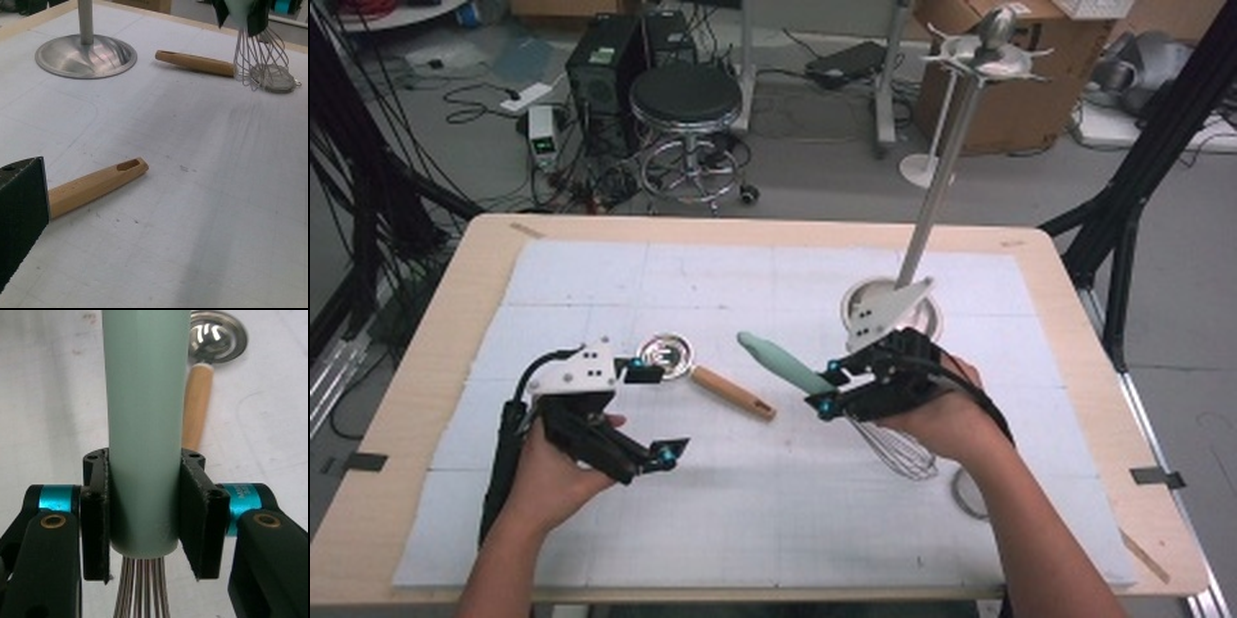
camera range to pixel 199,465 (cm): 9.3
nearer item, the steel cup at 218,329 vs the green handle at 145,401: green handle
depth to pixel 39,326 (cm): 31.7
range to pixel 210,491 (cm): 7.7
pixel 120,415 distance from lens (cm): 8.4
distance to pixel 65,385 minus distance to pixel 48,552 (cm): 22.8
distance camera to pixel 47,316 (cm): 32.6
